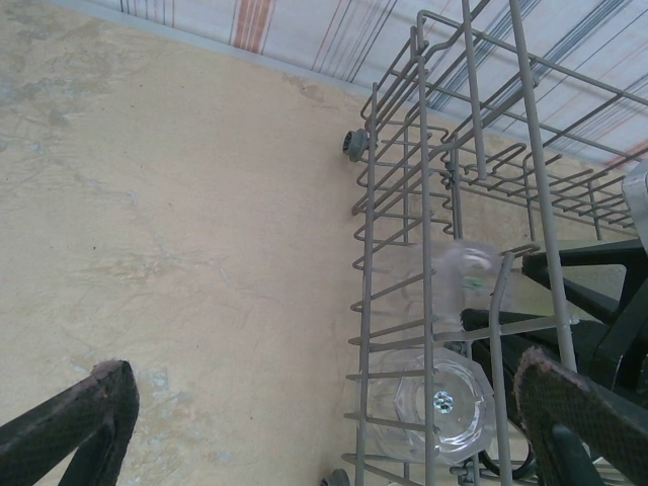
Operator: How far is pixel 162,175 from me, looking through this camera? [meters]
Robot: 0.370 m
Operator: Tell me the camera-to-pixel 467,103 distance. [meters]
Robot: 0.541 m
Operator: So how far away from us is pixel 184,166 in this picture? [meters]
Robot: 0.380 m
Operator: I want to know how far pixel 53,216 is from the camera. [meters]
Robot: 0.326 m
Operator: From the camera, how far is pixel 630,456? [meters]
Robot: 0.063 m
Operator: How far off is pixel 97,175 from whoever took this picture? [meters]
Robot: 0.350 m
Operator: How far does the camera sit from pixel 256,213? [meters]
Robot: 0.389 m
